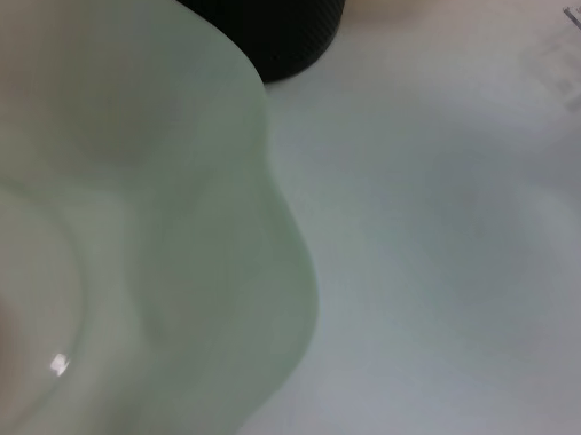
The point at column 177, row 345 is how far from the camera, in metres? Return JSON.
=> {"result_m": 0.216}
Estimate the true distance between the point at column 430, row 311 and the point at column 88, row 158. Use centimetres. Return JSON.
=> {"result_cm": 12.7}
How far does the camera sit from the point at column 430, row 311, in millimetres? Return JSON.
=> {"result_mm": 237}
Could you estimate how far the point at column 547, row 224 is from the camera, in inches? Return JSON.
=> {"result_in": 10.0}
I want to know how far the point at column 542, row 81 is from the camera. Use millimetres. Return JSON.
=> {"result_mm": 276}
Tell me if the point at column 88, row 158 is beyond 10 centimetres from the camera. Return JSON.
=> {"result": true}
